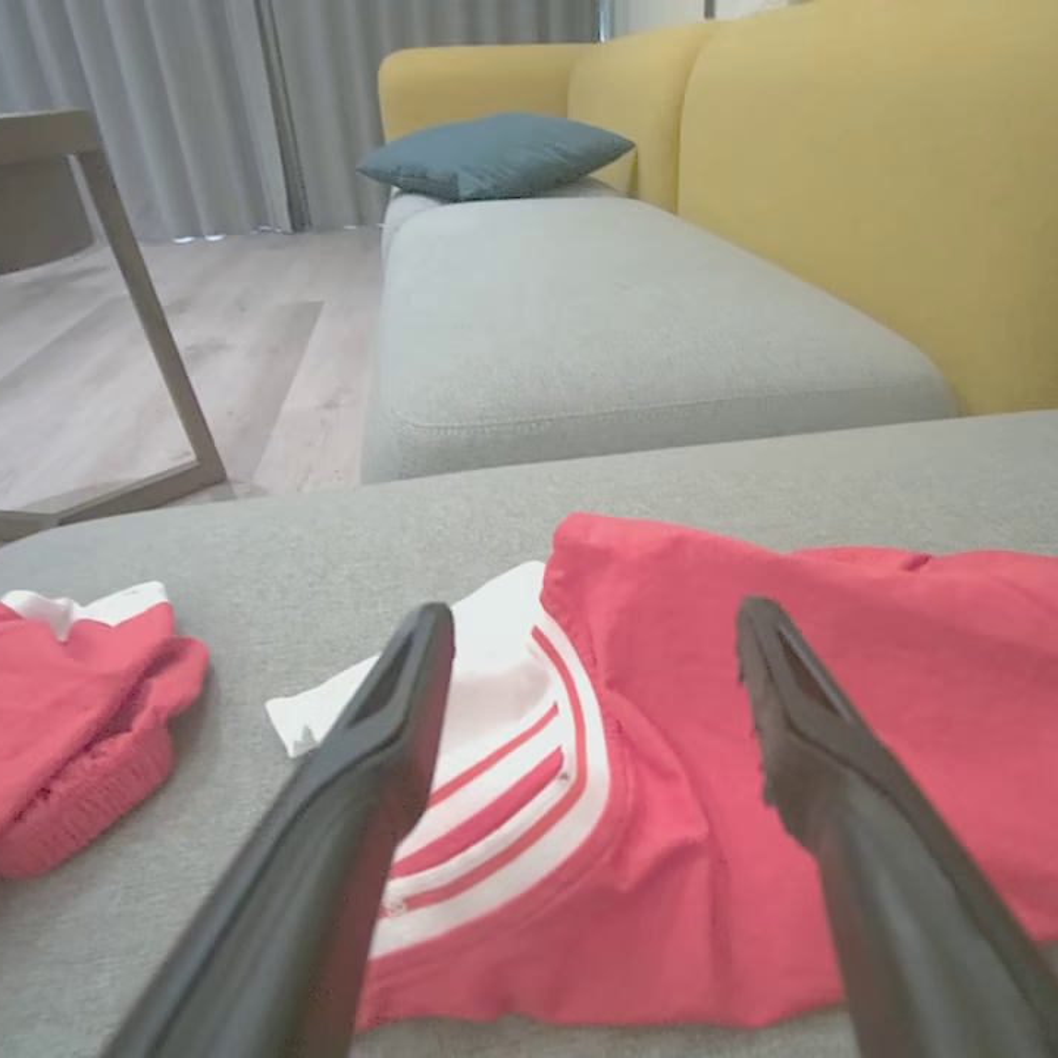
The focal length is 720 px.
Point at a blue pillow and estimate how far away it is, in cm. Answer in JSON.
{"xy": [503, 156], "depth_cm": 152.8}
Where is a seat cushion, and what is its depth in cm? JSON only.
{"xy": [587, 335], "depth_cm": 68.8}
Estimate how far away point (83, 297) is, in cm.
239.3
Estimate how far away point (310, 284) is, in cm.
245.5
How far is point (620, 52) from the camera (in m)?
1.874
